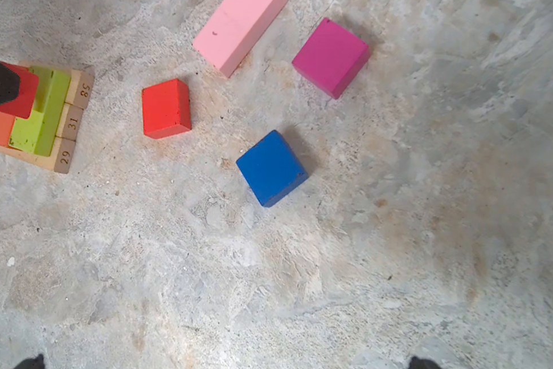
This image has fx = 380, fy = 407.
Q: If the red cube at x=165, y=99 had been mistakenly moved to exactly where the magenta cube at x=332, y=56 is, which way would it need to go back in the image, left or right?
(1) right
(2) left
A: 2
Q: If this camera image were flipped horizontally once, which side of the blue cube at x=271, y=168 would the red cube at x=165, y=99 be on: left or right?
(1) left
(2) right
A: 2
